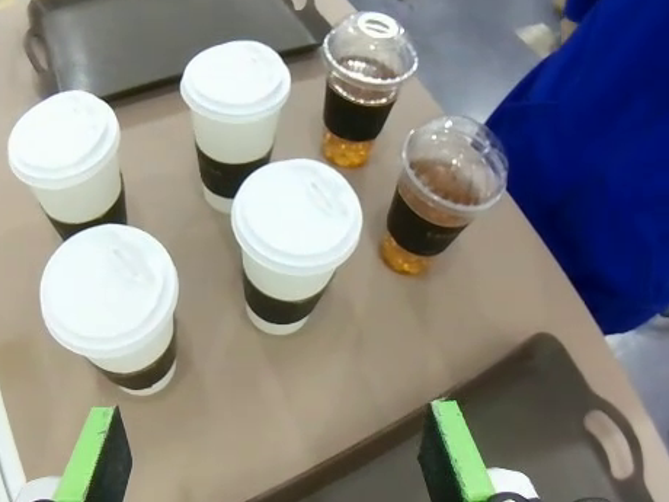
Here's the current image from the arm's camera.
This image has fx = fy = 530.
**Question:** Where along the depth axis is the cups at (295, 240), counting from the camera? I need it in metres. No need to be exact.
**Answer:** From the lens, the cups at (295, 240) is about 0.34 metres away.

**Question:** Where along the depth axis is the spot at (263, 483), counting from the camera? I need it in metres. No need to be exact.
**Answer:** From the lens, the spot at (263, 483) is about 0.41 metres away.

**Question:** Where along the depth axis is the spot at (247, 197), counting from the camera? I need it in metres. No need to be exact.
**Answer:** From the lens, the spot at (247, 197) is about 0.35 metres away.

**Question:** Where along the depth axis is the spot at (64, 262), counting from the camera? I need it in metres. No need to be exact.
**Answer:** From the lens, the spot at (64, 262) is about 0.30 metres away.

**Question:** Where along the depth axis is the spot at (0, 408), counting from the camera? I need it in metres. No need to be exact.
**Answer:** From the lens, the spot at (0, 408) is about 0.52 metres away.

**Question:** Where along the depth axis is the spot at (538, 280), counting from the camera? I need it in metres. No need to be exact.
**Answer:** From the lens, the spot at (538, 280) is about 0.57 metres away.

